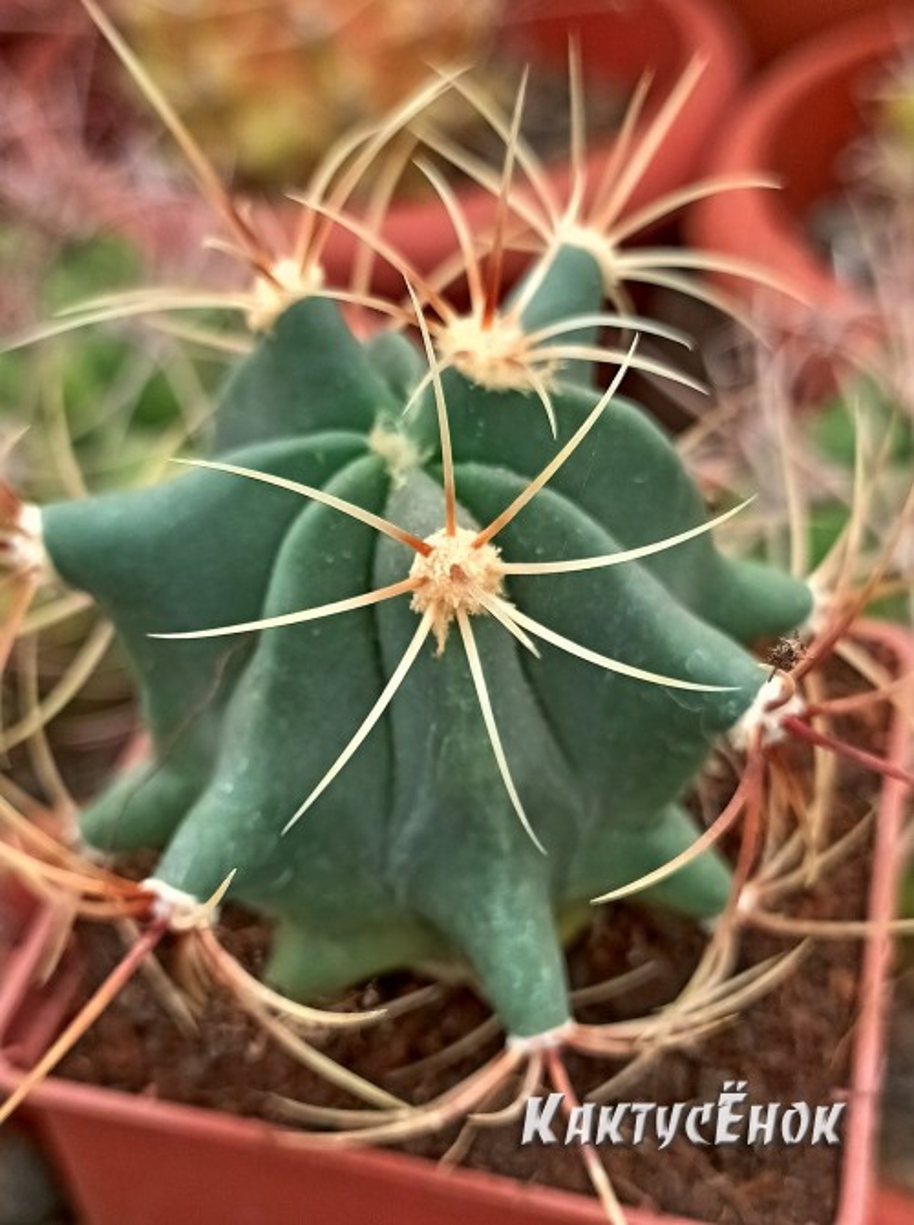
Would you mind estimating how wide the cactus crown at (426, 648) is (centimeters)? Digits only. 4.8
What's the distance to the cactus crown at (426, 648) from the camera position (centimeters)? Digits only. 13.9
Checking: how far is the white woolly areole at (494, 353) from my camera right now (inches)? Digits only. 5.5
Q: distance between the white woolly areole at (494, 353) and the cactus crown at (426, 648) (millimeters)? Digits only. 20
